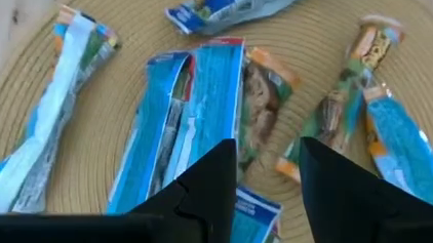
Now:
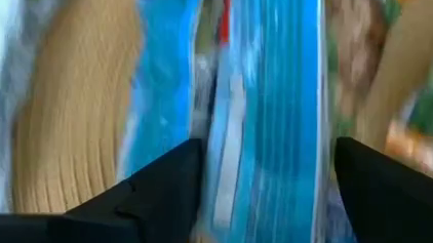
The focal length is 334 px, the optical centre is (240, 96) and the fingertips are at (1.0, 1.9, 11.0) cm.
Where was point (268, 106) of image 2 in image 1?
[206, 135]
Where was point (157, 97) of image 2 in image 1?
[148, 122]
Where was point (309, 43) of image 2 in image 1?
[230, 104]
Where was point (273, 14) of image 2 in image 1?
[214, 86]
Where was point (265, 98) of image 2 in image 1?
[204, 132]
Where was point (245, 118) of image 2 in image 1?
[193, 140]
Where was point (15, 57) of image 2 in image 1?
[67, 101]
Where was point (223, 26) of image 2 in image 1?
[188, 87]
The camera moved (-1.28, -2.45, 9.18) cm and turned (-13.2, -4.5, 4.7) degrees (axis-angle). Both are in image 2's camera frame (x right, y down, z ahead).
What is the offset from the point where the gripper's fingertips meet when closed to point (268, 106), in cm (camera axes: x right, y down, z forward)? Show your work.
Same point in image 1: (206, 135)
Lens distortion: small
With the camera's turn undone = (206, 135) rotated by (13.2, 4.5, -4.7) degrees = (233, 59)
Disparity in y = 59 − 106 = -47 px
Pixels from centre = 59 − 96 = -37 px
Depth = (focal length × move down − pixels from centre × move ahead) / disparity = (334 × (-2.45) − (-37) × 9.18) / (-47) = (-818.3 − (-339.66)) / (-47) = -478.64 / (-47) = 10.2 cm
Right of the camera = (x − centre x) × depth / focal length = (268 − 240) × 10.2 / 334 = 0.9 cm
Down from the camera = (y − centre y) × depth / focal length = (106 − 96) × 10.2 / 334 = 0.3 cm
Offset = (right, down, depth) − fingertips = (0.9, 0.3, 10.2) − (1.0, 1.9, 11.0) = (-0.1, -1.6, -0.8) cm
Between the fingers? maybe
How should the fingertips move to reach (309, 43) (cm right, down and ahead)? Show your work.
Same point in image 1: (230, 104)
Lens distortion: small
With the camera's turn undone = (230, 104) rotated by (13.2, 4.5, -4.7) degrees = (254, 26)
Disparity in x = 254 − 309 = -55 px
Pixels from centre = 254 − 240 = 14 px
Depth = (focal length × move right − pixels from centre × move ahead) / disparity = (334 × (-1.28) − 14 × 9.18) / (-55) = (-427.52 − 128.52) / (-55) = -556.04 / (-55) = 10.1 cm
Right of the camera = (x − centre x) × depth / focal length = (309 − 240) × 10.1 / 334 = 2.1 cm
Down from the camera = (y − centre y) × depth / focal length = (43 − 96) × 10.1 / 334 = -1.6 cm
Offset = (right, down, depth) − fingertips = (2.1, -1.6, 10.1) − (1.0, 1.9, 11.0) = (1.1, -3.5, -0.9) cm
Between the fingers? no
